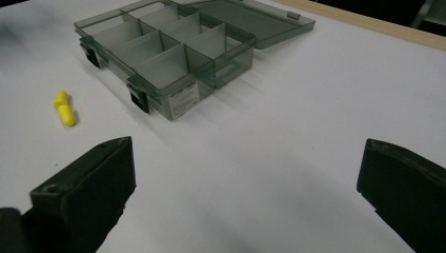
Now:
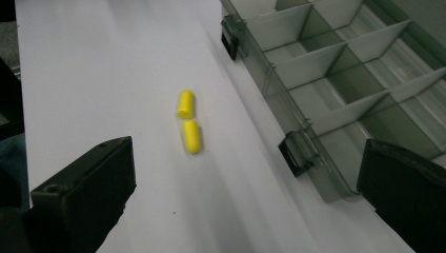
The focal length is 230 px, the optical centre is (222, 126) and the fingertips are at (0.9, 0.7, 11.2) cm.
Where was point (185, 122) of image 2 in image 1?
[59, 107]
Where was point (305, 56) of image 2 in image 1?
[132, 41]
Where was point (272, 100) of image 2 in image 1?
[123, 76]
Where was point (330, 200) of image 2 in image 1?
[172, 117]
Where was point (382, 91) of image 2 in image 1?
[179, 44]
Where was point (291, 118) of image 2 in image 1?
[126, 74]
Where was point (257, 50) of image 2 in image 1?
[105, 51]
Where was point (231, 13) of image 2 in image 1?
[84, 36]
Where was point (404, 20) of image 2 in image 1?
[194, 13]
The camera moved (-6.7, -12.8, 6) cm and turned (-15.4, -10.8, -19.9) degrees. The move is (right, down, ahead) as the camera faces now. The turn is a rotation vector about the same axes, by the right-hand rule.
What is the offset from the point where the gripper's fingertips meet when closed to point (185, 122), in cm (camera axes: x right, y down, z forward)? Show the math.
In image 1: (59, 107)
Lens distortion: small
Corrected for the turn = (59, 107) rotated by (15.4, 10.8, 19.9) degrees = (131, 1)
Disparity in y = 1 - 122 = -121 px
Pixels from centre = 1 - 126 = -125 px
Depth = (focal length * move down - pixels from centre * move ahead) / disparity = (230 * (-12.8) - (-125) * 6) / (-121) = (-2944 - (-750)) / (-121) = -2194 / (-121) = 18.1 cm
Right of the camera = (x - centre x) * depth / focal length = (185 - 222) * 18.1 / 230 = -2.9 cm
Down from the camera = (y - centre y) * depth / focal length = (122 - 126) * 18.1 / 230 = -0.3 cm
Offset = (right, down, depth) - fingertips = (-2.9, -0.3, 18.1) - (0.9, 0.7, 11.2) = (-3.8, -1.0, 6.9) cm
Between the fingers? no
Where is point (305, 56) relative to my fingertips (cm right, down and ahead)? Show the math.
In image 1: (132, 41)
Lens distortion: small
Corrected for the turn = (132, 41) rotated by (15.4, 10.8, 19.9) degrees = (217, -55)
Disparity in y = -55 - 56 = -111 px
Pixels from centre = -55 - 126 = -181 px
Depth = (focal length * move down - pixels from centre * move ahead) / disparity = (230 * (-12.8) - (-181) * 6) / (-111) = (-2944 - (-1086)) / (-111) = -1858 / (-111) = 16.7 cm
Right of the camera = (x - centre x) * depth / focal length = (305 - 222) * 16.7 / 230 = 6.0 cm
Down from the camera = (y - centre y) * depth / focal length = (56 - 126) * 16.7 / 230 = -5.1 cm
Offset = (right, down, depth) - fingertips = (6.0, -5.1, 16.7) - (0.9, 0.7, 11.2) = (5.1, -5.8, 5.5) cm
Between the fingers? no
